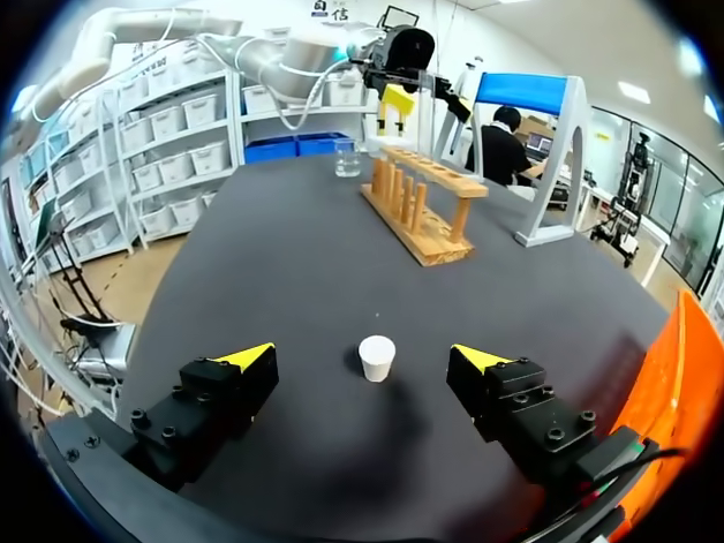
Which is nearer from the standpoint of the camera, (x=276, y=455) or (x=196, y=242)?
(x=276, y=455)

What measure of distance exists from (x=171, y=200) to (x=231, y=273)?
7.793 feet

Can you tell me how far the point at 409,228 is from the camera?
0.933ft

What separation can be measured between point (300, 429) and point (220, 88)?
2527mm

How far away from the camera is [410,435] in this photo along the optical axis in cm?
11.7

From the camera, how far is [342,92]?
4.924 feet

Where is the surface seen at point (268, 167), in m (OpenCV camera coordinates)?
(-0.279, -0.304, 0.635)

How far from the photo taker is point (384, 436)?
11.7 cm

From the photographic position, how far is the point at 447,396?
0.136 metres

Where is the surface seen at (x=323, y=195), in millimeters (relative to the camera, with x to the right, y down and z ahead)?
(-69, -136, 417)

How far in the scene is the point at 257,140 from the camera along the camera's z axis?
1.981 m

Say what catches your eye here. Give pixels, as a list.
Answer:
- small clear glass beaker (346, 161)

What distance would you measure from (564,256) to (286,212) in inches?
17.03

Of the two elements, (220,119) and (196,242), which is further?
(220,119)

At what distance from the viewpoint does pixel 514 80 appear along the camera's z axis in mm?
254

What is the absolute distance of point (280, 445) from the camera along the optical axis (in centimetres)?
10.9

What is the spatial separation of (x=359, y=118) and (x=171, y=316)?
8.276 feet

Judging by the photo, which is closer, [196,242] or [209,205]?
[196,242]
